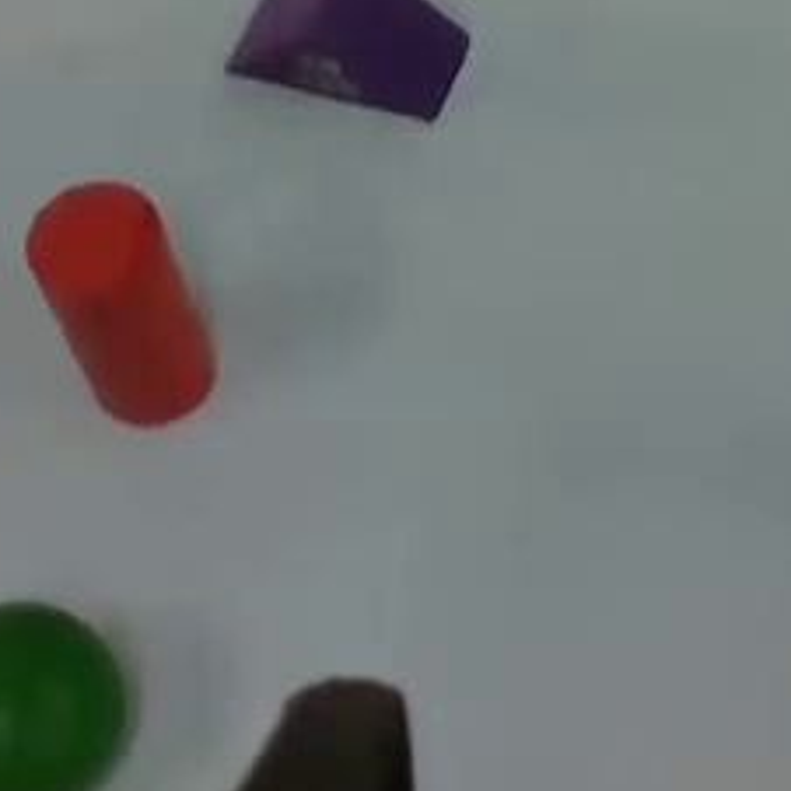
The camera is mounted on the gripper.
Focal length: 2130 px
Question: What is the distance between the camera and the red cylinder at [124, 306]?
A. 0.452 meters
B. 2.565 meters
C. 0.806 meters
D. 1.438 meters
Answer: A

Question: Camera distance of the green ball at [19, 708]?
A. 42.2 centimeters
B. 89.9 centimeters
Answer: A

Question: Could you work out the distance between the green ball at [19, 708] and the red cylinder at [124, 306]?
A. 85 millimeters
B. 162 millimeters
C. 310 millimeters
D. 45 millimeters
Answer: A

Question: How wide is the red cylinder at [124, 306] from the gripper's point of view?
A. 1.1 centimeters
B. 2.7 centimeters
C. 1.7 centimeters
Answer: B

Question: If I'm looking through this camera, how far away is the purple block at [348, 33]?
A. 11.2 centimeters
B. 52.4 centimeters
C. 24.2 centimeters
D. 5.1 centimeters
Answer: B

